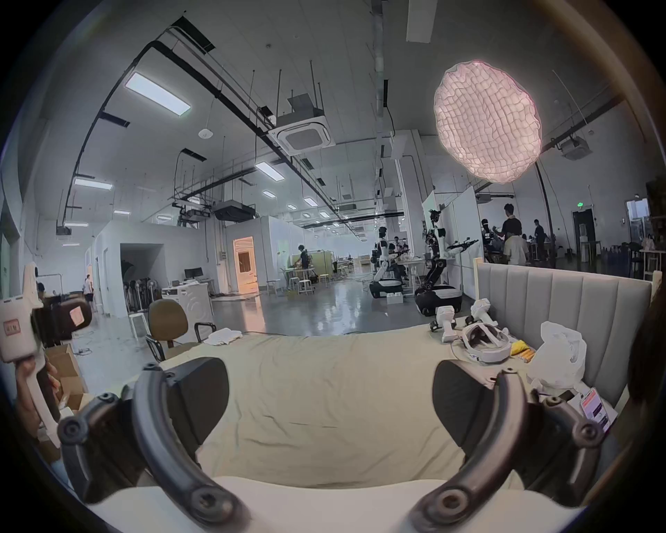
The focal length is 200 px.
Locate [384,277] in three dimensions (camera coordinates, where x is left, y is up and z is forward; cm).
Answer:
(-124.5, -24.5, 462.3)

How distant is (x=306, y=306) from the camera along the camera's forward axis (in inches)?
179.69

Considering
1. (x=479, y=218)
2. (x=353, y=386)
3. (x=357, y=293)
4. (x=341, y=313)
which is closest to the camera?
(x=353, y=386)

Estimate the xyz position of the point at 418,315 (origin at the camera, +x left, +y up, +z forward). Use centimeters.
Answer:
(-129.0, -73.7, 272.7)

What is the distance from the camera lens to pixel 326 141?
3324mm

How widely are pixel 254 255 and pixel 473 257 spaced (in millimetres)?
7186

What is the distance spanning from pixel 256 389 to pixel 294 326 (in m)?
2.579

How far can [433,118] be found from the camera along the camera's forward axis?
451.9 centimetres

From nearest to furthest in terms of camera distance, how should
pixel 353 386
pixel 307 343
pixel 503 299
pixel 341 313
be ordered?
pixel 353 386 < pixel 503 299 < pixel 307 343 < pixel 341 313

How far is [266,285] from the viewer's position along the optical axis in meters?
6.827

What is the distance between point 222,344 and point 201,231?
7.874 metres

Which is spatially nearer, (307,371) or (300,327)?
(307,371)

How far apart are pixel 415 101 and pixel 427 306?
17.950 ft

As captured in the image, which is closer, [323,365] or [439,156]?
[323,365]

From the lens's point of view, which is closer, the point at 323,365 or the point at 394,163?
the point at 323,365

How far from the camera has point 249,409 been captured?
543 millimetres

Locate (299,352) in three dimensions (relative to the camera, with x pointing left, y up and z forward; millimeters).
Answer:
(187, -483, 1035)

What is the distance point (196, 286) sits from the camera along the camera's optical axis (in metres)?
2.446

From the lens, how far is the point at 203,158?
5.274m

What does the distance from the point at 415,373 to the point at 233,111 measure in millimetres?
3983

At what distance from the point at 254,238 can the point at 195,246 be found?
260.6 cm

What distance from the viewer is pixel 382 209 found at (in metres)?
7.458

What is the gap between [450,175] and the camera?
603.4cm
